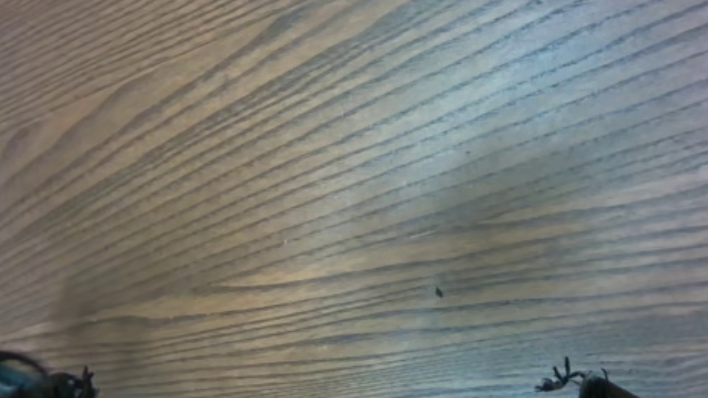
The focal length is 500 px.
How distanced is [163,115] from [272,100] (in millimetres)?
65

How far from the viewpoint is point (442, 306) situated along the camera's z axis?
0.748 ft

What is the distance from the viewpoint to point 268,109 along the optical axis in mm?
247

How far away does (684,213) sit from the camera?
199 mm

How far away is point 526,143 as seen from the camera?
0.702 ft

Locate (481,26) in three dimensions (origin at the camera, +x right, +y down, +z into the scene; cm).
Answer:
(5.4, -7.3, 21.7)

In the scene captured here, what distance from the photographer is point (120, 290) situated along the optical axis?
279 mm

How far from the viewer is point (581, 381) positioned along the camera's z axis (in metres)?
0.213

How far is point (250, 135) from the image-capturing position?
25.0 cm

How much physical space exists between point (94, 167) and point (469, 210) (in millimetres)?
209

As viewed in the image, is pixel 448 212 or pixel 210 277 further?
pixel 210 277

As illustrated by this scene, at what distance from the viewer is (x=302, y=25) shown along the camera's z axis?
0.240 metres

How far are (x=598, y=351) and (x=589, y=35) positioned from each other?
131 mm

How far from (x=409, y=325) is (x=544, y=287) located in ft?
0.205

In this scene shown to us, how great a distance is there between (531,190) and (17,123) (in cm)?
29.3

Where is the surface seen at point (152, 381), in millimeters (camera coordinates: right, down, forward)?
(-116, 105, 277)

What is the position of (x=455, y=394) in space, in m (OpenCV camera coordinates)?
(0.047, 0.091, 0.228)

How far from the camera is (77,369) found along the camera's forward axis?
0.292 metres

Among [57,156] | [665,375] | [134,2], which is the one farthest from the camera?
[57,156]

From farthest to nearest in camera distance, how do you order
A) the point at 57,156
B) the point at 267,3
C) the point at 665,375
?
the point at 57,156, the point at 267,3, the point at 665,375

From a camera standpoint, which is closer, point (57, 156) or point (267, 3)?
point (267, 3)

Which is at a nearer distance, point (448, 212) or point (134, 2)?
point (448, 212)

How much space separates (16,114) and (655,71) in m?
0.336
